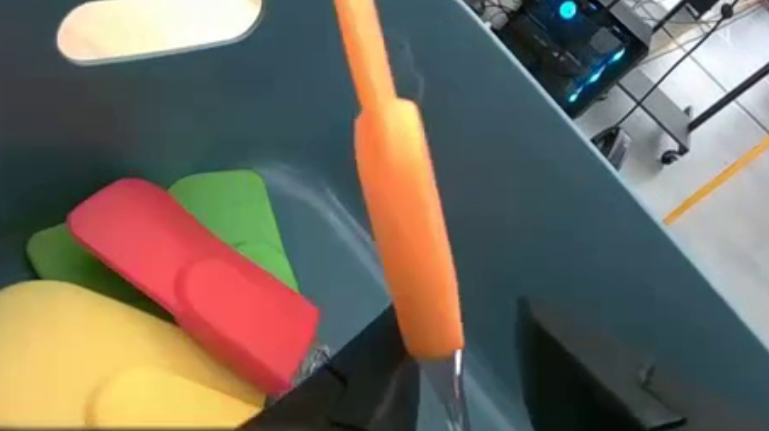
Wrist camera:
Give the vertical distance between the gripper's pointing direction and the orange-headed spatula at pixel 409,221 in the hand-mounted camera view.
Up 1.2 inches.
